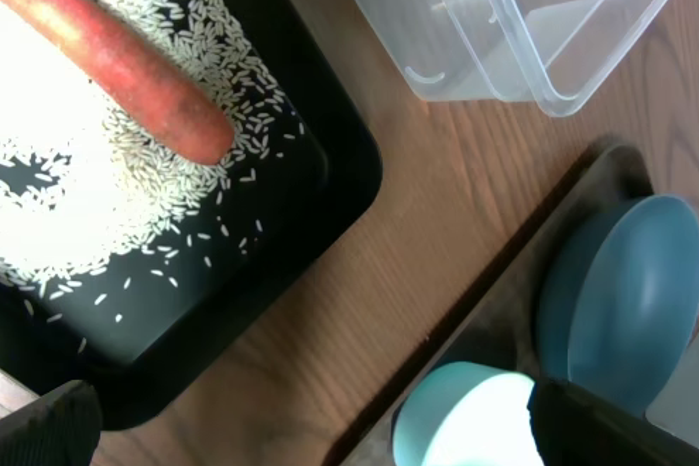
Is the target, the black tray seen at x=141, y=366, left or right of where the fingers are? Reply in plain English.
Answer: Measured against the claw, the black tray seen at x=141, y=366 lies left.
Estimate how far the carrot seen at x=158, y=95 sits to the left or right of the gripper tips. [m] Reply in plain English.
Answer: To line the gripper up with the carrot seen at x=158, y=95, it needs to move 0.065 meters left.
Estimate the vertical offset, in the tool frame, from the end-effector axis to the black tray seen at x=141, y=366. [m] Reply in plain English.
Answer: The TCP, moving up or down in the gripper frame to center on the black tray seen at x=141, y=366, needs to go 0.085 meters down.
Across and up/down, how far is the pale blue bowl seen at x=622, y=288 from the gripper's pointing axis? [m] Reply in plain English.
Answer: To line the gripper up with the pale blue bowl seen at x=622, y=288 in its own frame, it should move 0.290 meters right and 0.158 meters down.
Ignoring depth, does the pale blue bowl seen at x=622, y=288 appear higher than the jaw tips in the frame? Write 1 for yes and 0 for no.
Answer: 1.
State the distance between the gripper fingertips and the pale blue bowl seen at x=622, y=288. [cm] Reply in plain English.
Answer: Distance from the claw tips to the pale blue bowl seen at x=622, y=288 is estimated at 44.5 centimeters.
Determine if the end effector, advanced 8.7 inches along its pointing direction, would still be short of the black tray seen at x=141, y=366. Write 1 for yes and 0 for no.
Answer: 0
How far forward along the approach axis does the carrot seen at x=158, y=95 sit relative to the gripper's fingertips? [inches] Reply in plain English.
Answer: Counting only the direction the gripper points, the carrot seen at x=158, y=95 is ahead of the jaw tips by 4.9 inches.
